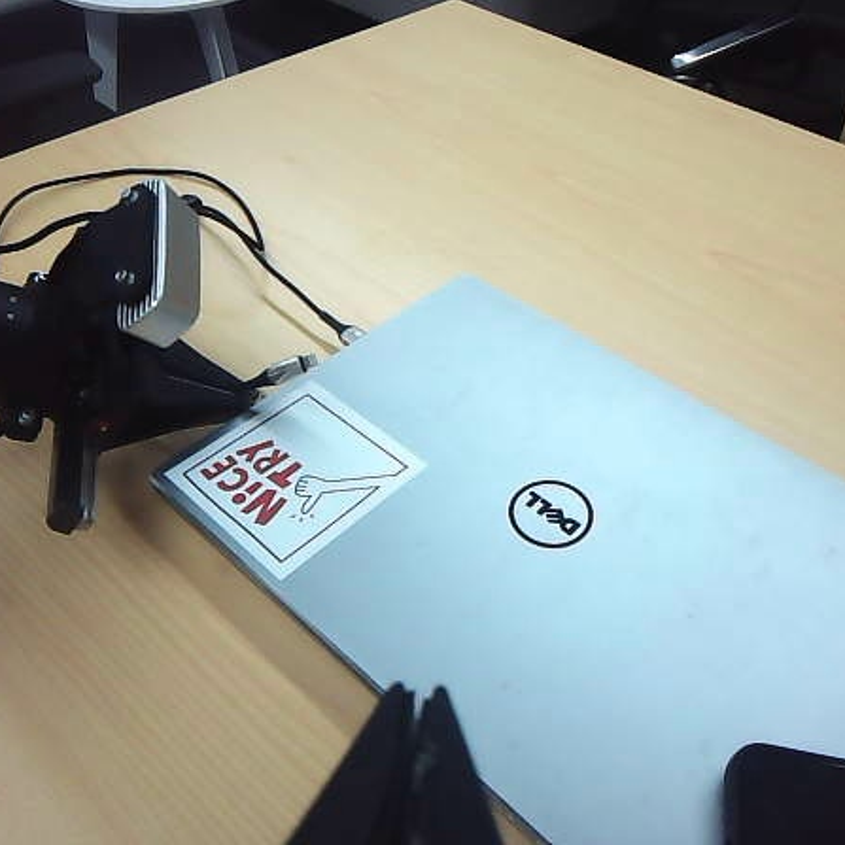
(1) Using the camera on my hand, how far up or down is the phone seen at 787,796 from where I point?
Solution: Down by 20.2 cm
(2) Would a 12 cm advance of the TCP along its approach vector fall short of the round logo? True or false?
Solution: True
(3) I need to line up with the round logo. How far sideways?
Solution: Right by 2.6 cm
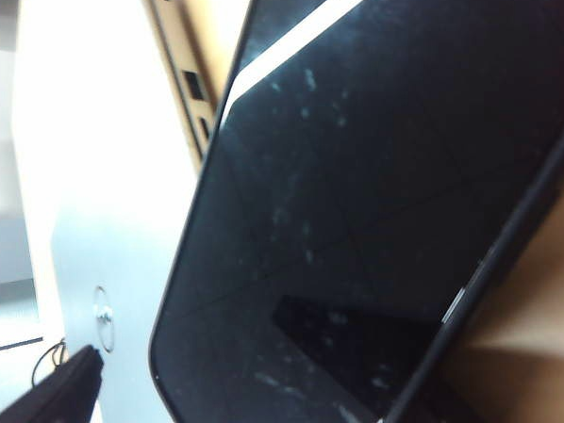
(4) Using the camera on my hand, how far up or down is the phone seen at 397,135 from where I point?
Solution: Up by 5.0 cm
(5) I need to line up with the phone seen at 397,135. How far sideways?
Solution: Right by 2.8 cm
